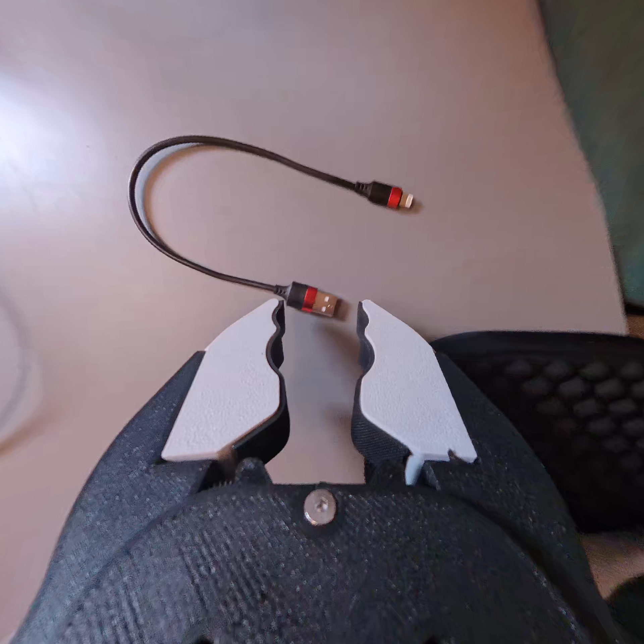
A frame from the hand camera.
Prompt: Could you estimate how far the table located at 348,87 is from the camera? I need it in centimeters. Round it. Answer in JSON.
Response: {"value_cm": 15}

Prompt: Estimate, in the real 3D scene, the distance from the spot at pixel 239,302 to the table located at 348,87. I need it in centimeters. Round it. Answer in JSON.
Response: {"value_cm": 13}

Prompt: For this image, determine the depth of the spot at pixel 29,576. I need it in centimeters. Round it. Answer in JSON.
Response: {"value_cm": 17}

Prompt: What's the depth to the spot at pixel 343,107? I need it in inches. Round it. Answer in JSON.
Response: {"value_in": 6}

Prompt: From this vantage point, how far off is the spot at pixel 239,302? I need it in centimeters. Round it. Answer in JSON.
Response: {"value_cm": 16}

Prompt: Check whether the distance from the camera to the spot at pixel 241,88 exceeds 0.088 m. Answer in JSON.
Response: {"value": true}

